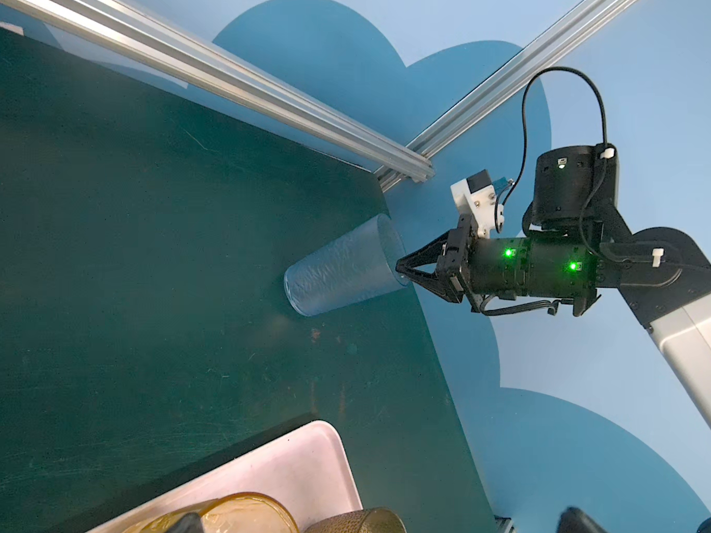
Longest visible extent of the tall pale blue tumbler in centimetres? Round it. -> Estimated 15 centimetres.
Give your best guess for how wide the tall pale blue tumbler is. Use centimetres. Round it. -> Probably around 7 centimetres.
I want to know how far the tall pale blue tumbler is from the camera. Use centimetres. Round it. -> Looks like 39 centimetres.
